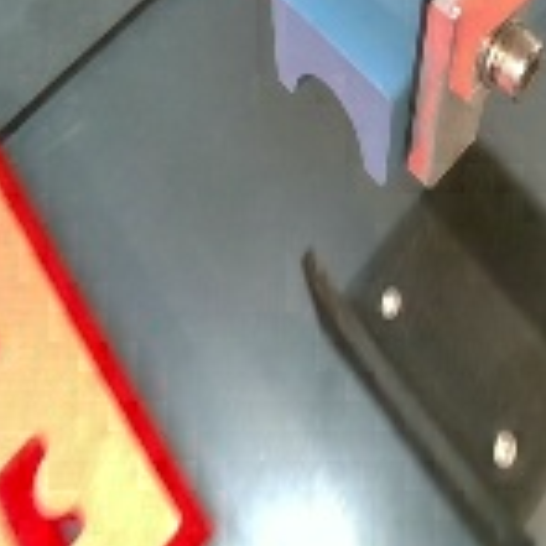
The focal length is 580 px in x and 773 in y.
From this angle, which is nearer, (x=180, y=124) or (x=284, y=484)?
(x=284, y=484)

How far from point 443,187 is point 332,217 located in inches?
2.51

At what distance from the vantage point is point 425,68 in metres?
0.111

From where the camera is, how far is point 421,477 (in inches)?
11.16

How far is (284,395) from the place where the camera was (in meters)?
0.307

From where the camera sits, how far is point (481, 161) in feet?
0.932

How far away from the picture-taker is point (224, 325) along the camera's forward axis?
1.061ft

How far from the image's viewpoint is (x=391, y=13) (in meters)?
0.129

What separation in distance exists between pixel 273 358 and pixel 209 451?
0.047 m

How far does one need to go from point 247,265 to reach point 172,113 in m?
0.094

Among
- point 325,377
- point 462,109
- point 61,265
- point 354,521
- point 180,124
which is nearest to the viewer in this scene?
point 462,109

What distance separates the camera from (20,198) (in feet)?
1.150

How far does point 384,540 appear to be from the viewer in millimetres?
280

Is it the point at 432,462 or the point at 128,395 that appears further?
the point at 128,395

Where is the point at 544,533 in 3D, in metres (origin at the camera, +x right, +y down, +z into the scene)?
(0.126, 0.091, 0.266)

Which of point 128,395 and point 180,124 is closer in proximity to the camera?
point 128,395

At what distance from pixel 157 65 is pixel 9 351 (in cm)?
16.5

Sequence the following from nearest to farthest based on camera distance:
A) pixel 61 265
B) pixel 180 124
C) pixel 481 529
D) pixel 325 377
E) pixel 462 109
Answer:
pixel 462 109 → pixel 481 529 → pixel 325 377 → pixel 61 265 → pixel 180 124

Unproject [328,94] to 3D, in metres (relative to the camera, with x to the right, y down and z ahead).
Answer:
(0.034, -0.082, 0.350)

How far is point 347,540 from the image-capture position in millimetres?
283

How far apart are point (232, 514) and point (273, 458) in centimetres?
2.7

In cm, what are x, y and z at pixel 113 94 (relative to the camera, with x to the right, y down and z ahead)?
(-10.2, -8.6, 37.9)

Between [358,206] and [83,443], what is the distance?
0.166 metres
